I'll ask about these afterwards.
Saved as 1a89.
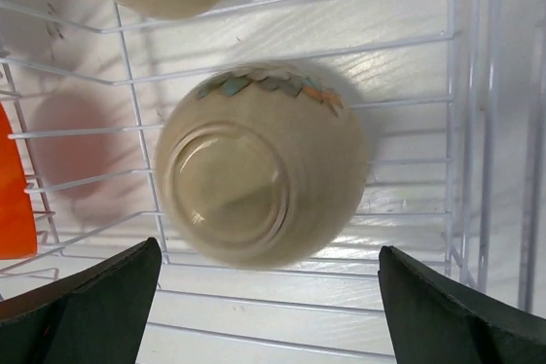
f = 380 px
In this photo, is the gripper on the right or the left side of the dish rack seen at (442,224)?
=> left
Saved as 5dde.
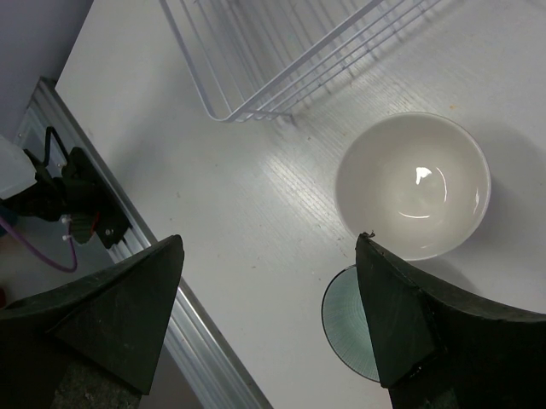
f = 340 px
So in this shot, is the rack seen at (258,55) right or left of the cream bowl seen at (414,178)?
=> left
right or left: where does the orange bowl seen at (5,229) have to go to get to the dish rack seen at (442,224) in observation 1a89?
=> right
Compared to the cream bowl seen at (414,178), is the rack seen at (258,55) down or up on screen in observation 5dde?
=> up
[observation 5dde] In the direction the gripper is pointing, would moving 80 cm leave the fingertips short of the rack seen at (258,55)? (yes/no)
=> no
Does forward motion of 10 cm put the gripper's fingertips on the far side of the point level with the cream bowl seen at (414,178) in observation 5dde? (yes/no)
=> no
